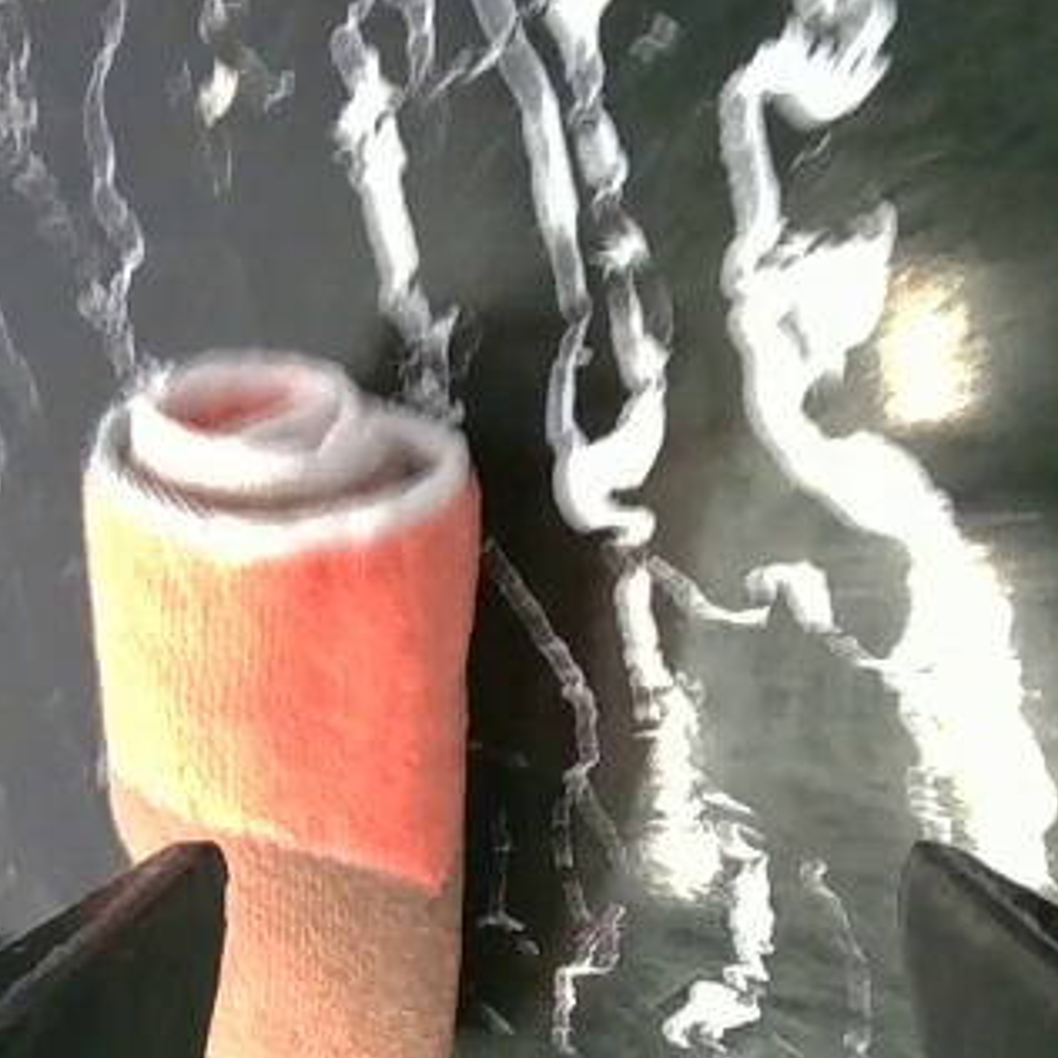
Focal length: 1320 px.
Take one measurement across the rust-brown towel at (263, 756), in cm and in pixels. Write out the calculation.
Real size ≈ 5.9 cm
Edge pixels: (108, 756), (463, 756)
Size in pixels = 463 − 108 = 355 px
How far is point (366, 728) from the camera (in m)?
0.209
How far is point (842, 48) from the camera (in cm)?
16.7
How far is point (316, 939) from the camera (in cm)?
22.8
